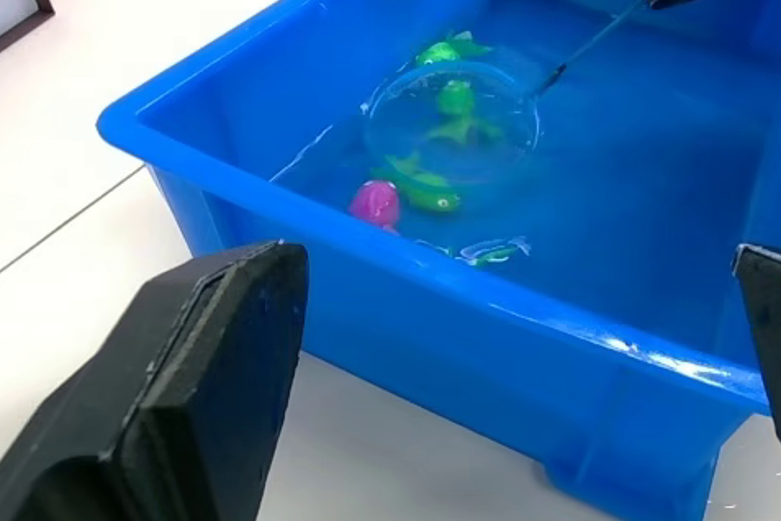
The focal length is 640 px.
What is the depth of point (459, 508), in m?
0.199
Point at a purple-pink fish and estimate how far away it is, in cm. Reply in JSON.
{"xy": [377, 200], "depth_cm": 24.1}
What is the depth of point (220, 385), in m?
0.062
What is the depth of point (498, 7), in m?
0.366
